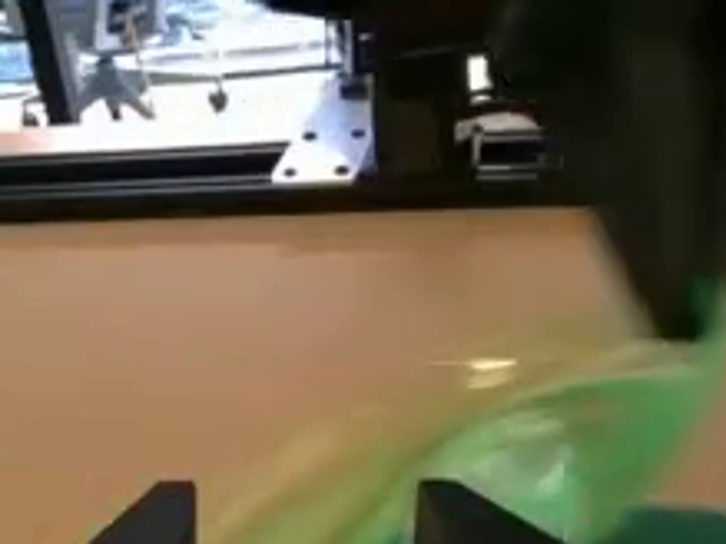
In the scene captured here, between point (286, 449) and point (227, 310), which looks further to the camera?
point (227, 310)

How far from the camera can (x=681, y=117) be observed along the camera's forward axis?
219mm

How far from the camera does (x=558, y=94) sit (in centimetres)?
23.7

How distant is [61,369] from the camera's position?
19.92 inches

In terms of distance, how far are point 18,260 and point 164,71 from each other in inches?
101.46

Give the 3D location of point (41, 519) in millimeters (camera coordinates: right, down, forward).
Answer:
(-129, 99, 412)

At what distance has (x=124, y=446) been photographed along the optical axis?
0.450 metres

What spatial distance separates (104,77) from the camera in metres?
2.613

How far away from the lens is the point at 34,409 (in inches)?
18.86

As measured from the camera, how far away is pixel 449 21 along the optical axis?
24.5cm

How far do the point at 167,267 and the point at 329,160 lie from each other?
0.123 meters

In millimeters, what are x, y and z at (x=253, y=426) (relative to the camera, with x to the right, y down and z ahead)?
(-48, 66, 455)

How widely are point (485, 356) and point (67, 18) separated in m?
2.073

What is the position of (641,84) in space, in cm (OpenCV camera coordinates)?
(5.2, -3.6, 21.9)

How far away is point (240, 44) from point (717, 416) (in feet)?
9.453

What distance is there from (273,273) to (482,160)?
0.479ft

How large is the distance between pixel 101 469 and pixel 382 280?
18.5 centimetres

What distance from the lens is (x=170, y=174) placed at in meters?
0.680

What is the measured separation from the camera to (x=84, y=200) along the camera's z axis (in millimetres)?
656

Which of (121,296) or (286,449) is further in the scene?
(121,296)
